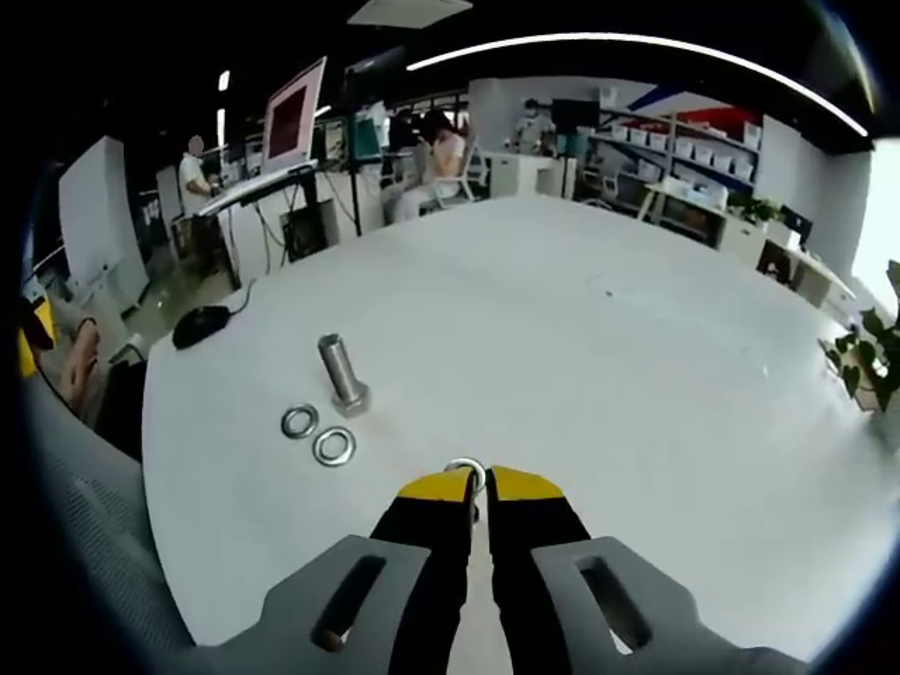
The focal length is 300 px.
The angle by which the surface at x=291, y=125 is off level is 78°.
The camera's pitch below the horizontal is 38°.
